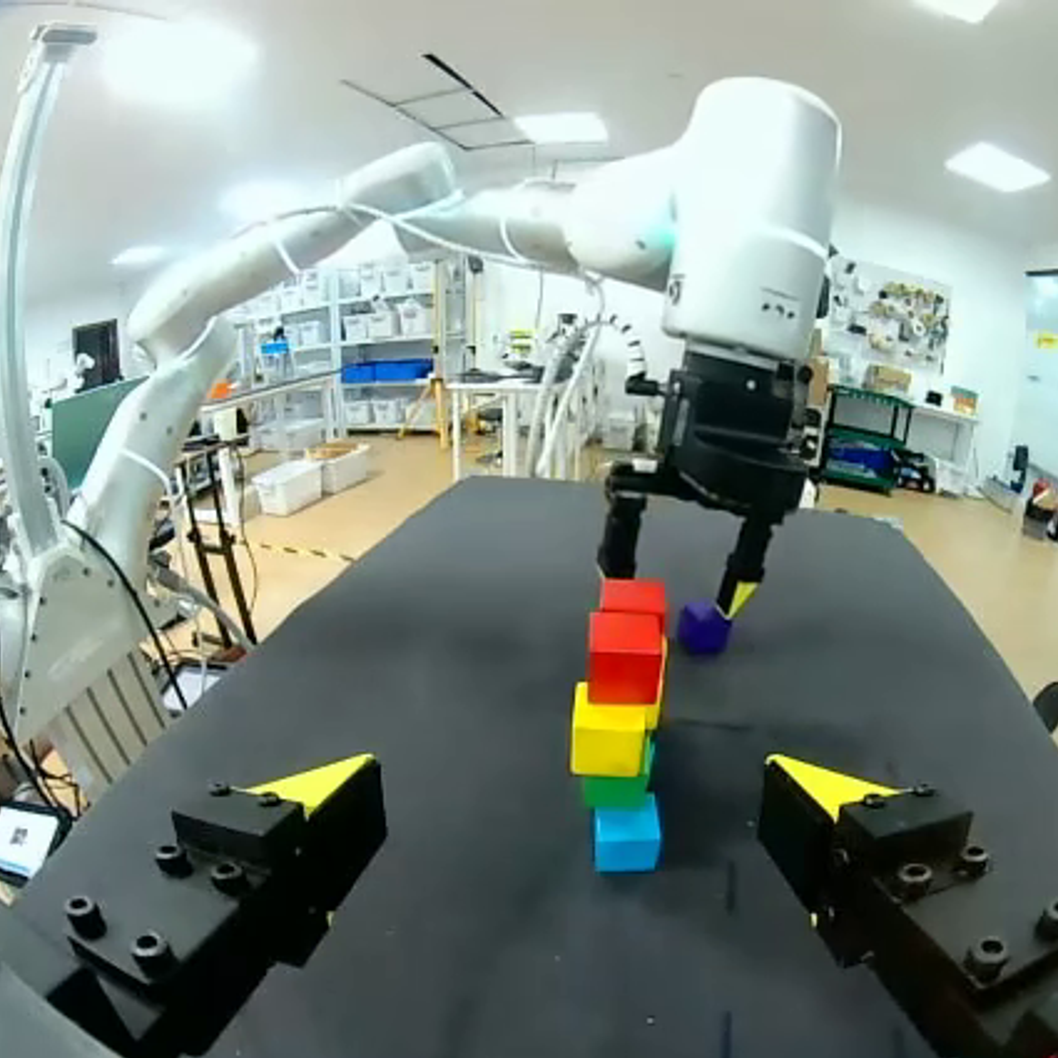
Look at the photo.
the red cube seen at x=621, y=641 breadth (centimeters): 3
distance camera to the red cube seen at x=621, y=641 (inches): 8
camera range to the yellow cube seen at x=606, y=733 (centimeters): 21
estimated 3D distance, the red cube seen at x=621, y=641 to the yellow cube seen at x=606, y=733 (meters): 0.04
